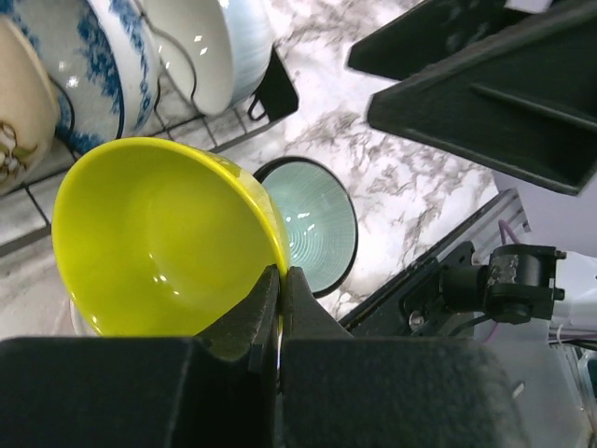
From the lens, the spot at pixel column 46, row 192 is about 26 centimeters away.
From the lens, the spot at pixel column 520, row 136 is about 13 centimeters away.
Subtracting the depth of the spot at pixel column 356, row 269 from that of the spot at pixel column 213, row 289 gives -25 centimeters.
